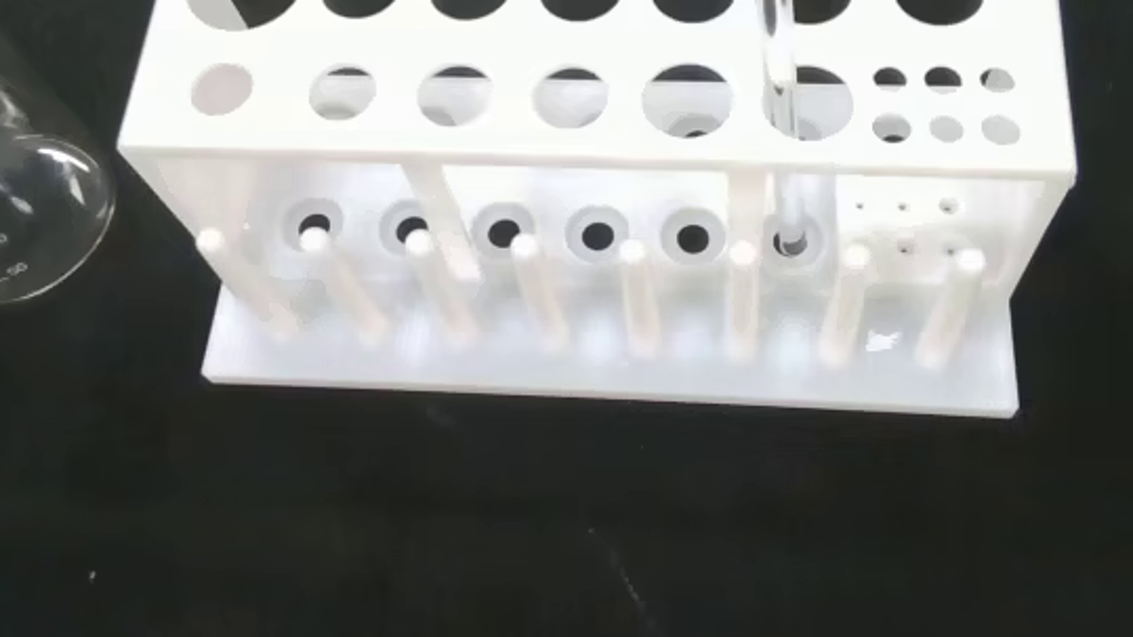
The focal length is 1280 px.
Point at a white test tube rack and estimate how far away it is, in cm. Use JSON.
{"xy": [461, 89], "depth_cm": 32.1}
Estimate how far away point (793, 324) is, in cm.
36.2
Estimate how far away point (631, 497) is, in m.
0.35
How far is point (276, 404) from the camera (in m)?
0.37
